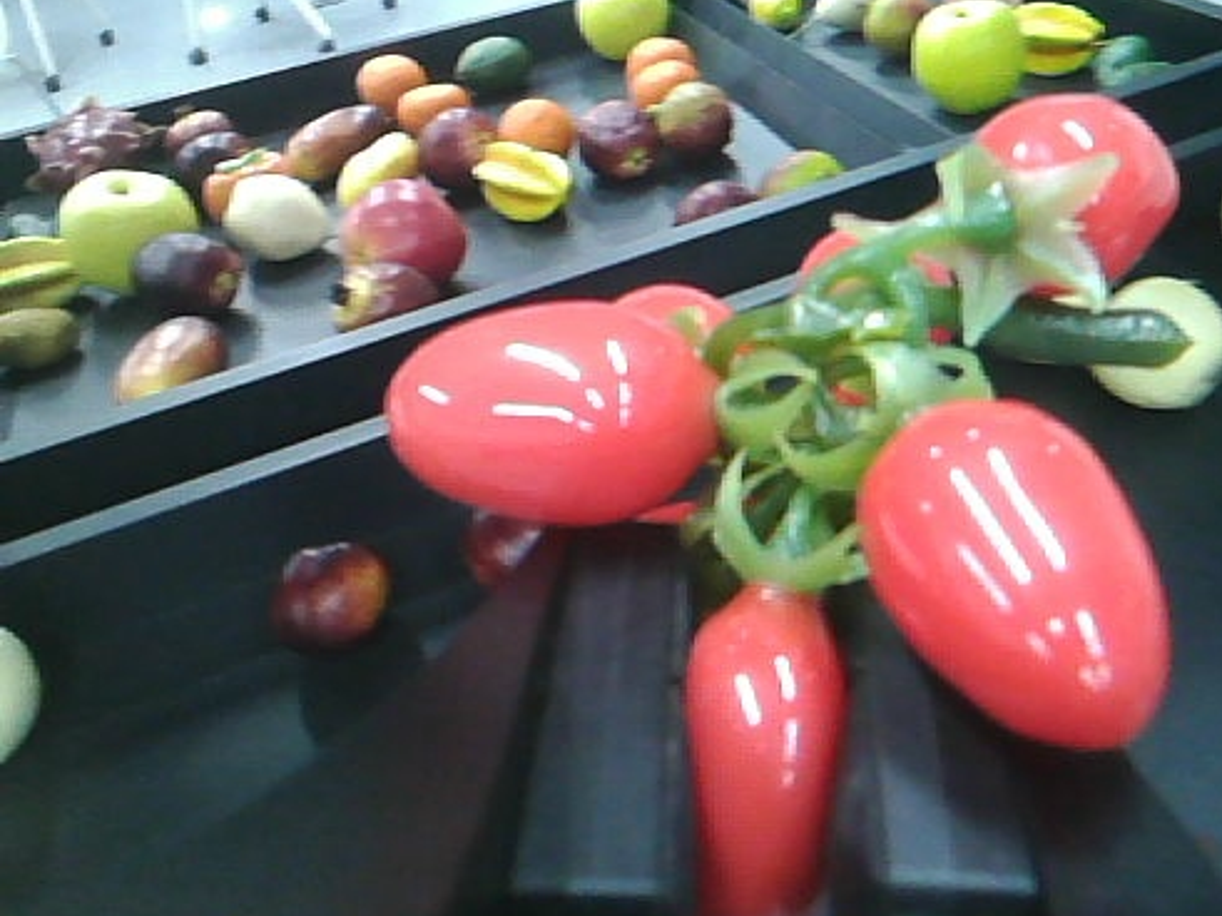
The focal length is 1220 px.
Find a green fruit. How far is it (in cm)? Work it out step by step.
Pixel: (494, 65)
Endpoints: (456, 65), (528, 65)
Size in pixels = 528 - 456 = 72 px
Real size ≈ 8.3 cm
Depth = focal length × real size / size in pixels = 1220 × 8.3 / 72 = 140.6 cm
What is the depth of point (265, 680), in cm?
69.1
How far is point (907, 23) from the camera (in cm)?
134.0
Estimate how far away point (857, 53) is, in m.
1.410
